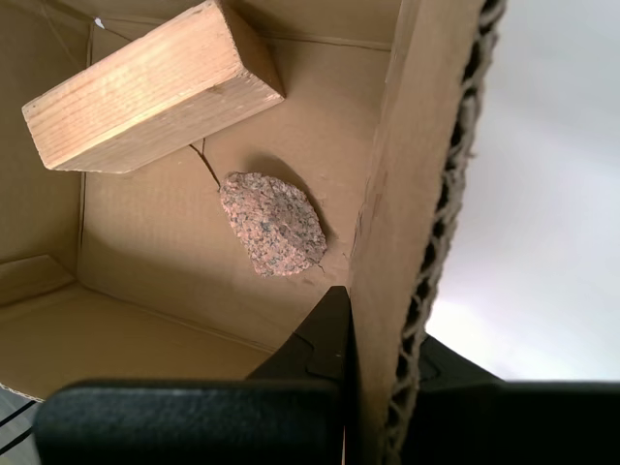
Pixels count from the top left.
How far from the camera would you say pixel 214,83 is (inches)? 7.9 in
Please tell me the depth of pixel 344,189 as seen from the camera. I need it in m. 0.266 m
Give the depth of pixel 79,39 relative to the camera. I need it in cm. 28.0 cm
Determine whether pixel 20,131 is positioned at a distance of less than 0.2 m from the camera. No
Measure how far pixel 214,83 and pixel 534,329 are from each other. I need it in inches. 9.8 in
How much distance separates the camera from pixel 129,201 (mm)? 310 mm
